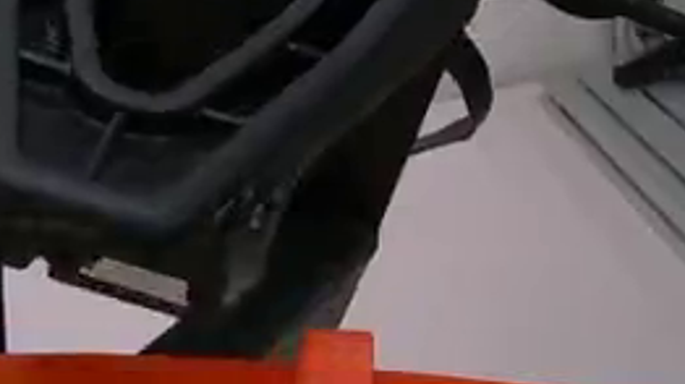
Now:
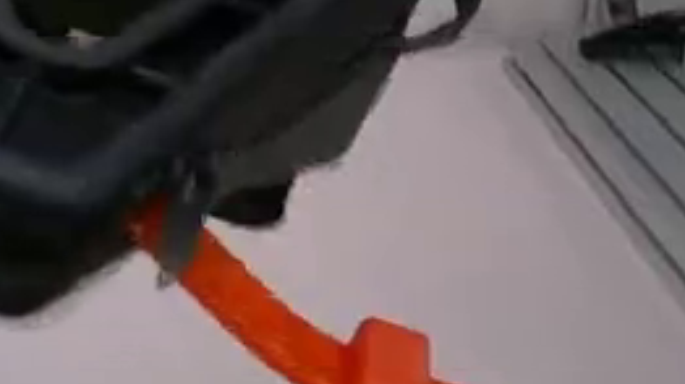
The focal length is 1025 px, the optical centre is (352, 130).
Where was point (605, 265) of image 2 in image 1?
[662, 292]
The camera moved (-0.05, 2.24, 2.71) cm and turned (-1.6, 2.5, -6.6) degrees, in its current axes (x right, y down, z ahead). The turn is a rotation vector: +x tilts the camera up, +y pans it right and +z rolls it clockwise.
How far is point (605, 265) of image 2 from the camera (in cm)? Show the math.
Same point in image 1: (662, 292)
Lens distortion: small
Corrected for the turn = (662, 292) rotated by (1.6, -2.5, 6.6) degrees = (594, 293)
Parallax in y = 293 − 265 = 28 px
Pixels from centre = 293 − 130 = 163 px
Depth = (focal length × move down − pixels from centre × move ahead) / parallax = (1025 × 2.24 − 163 × 2.71) / 28 = (2296 − 441.73) / 28 = 1854.27 / 28 = 66.2 cm
